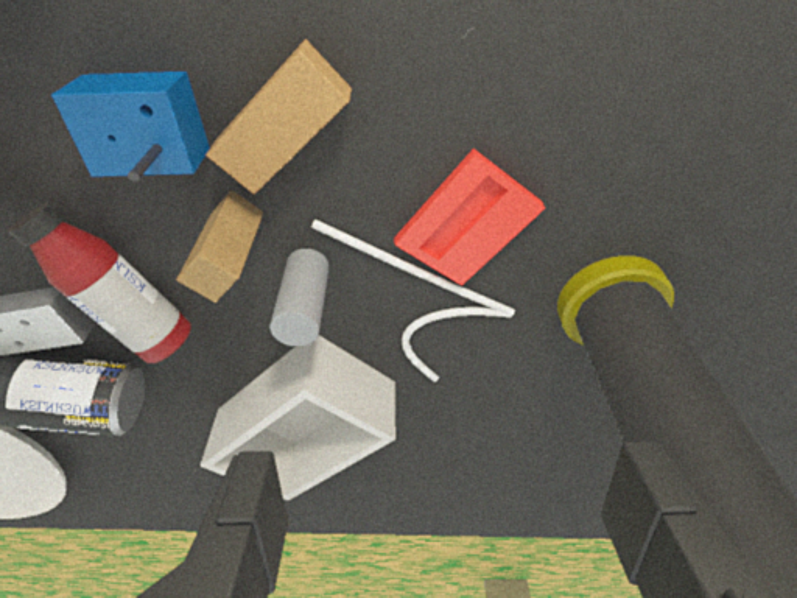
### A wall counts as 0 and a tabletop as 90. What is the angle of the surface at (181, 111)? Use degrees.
1

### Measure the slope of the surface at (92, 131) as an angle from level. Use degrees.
0

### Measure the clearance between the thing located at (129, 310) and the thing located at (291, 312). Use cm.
9.9

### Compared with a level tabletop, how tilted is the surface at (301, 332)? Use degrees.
0

